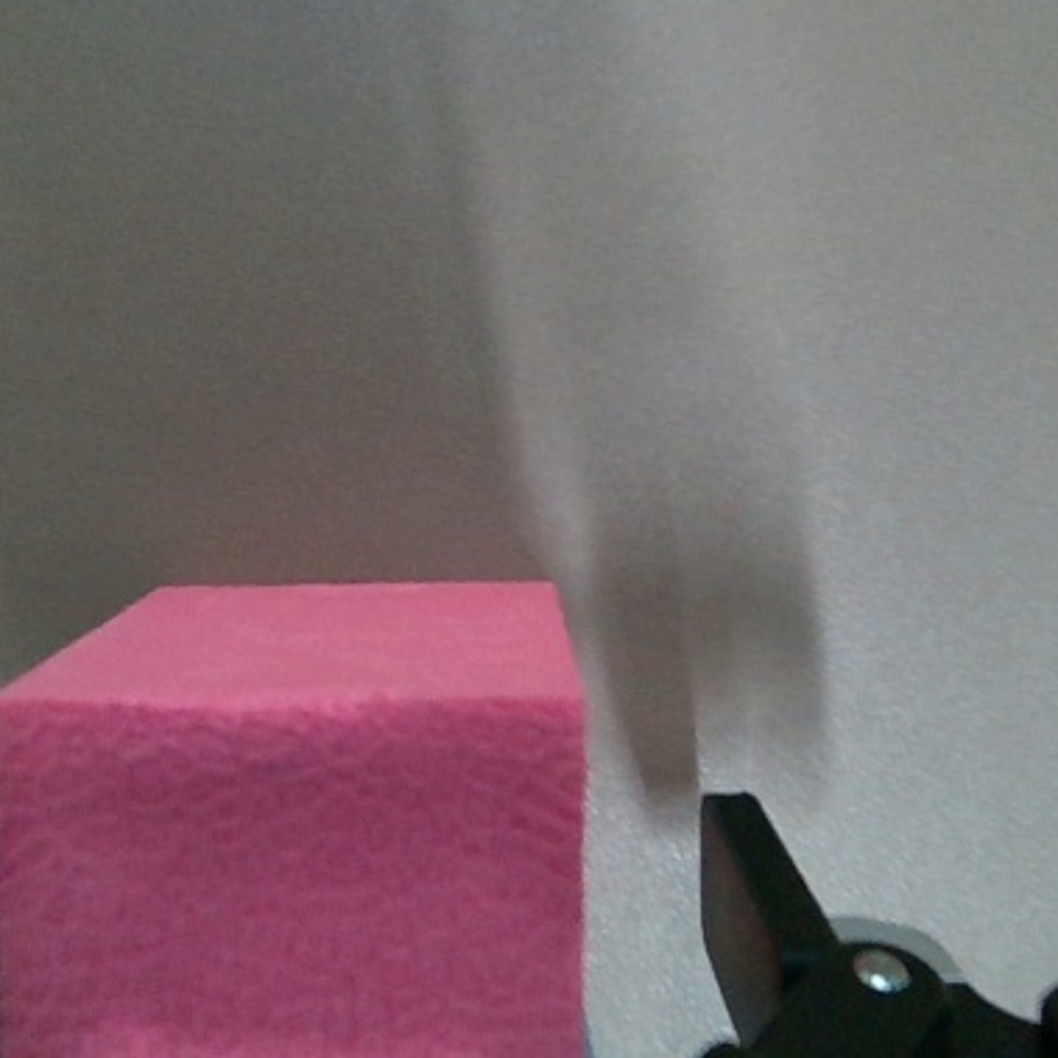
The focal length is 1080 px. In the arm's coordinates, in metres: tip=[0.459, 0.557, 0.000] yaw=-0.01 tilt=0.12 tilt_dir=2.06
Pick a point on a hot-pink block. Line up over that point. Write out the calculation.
Hot-pink block: at (288, 836)
Spot straight below the gripper: (385, 813)
Offset right in the picture ≈ -0.002 m
Offset up in the picture ≈ 0.021 m, after correcting for the viewing angle (in raw pixels, the point is below the landing spot)
Picture right, in the arm's axes = (cos(yaw), sin(yaw)) = (cos(-0.01), sin(-0.01)) = (1.000, -0.010)
Picture up, in the arm's axes = (-sin(yaw), cos(yaw)) = (0.010, 1.000)
Move = offset right × picture right + offset up × picture up = -0.002 × (1.000, -0.010) + 0.021 × (0.010, 1.000) = (-0.002, 0.021) m
Target = tip + move = (0.459, 0.557) + (-0.002, 0.021) = (0.457, 0.578) m
Length of the move = √((-0.002)² + 0.021²) = 0.021 m
Lined up already (within 0.02 m)? 0.021 ≥ 0.02, so no
